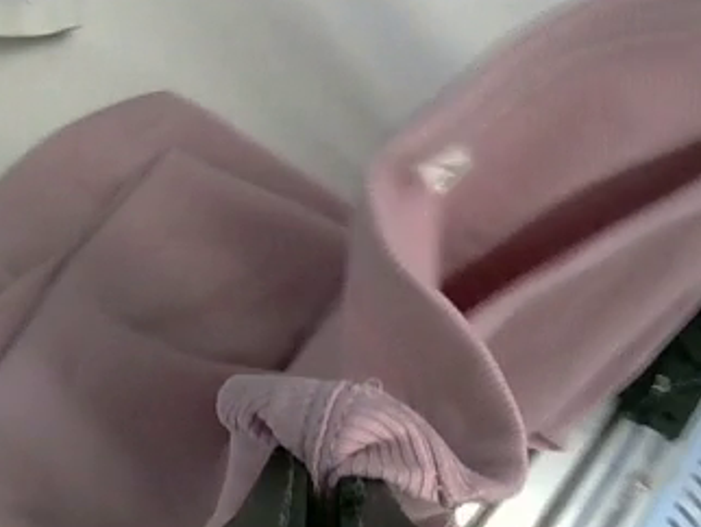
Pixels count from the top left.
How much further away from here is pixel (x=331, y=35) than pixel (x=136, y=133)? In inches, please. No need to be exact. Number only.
3

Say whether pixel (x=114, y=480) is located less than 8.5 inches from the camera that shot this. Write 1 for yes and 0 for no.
0

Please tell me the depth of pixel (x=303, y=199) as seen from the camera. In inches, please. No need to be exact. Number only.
15

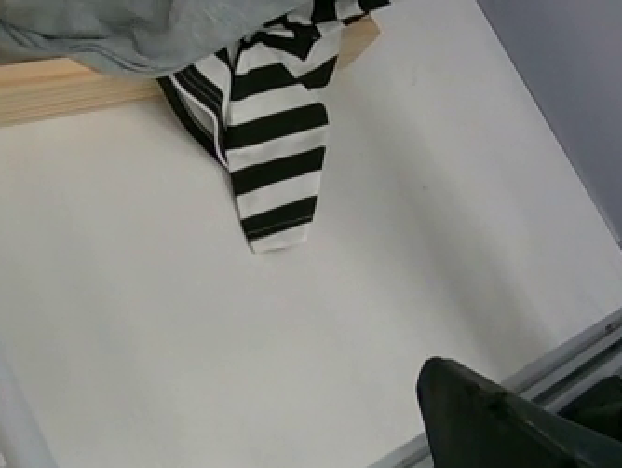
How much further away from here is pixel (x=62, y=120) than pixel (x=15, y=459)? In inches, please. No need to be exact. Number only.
8

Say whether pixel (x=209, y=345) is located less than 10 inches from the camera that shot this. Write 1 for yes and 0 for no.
0

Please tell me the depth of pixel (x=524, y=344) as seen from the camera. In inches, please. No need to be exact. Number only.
27

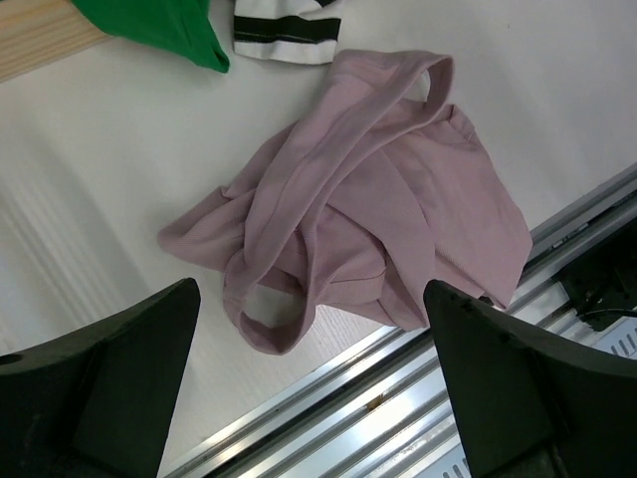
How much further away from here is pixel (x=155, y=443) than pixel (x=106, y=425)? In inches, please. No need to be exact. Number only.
1

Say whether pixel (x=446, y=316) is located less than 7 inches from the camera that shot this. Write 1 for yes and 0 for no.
1

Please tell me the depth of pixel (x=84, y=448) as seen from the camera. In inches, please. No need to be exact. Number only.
3

